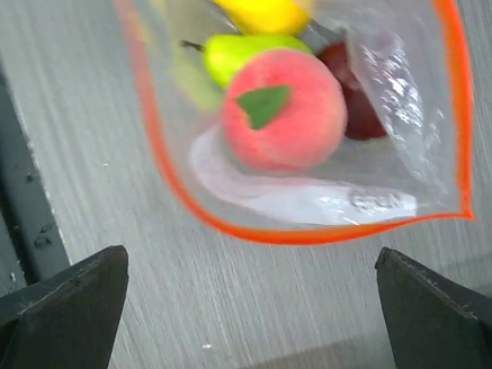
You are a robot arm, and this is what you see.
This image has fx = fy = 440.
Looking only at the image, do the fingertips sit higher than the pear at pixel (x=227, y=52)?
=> No.
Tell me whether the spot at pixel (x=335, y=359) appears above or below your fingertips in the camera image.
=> Below.
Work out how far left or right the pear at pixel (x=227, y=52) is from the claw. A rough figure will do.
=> 2 centimeters to the left.
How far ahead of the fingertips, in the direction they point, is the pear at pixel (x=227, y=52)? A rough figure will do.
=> 19 centimeters.
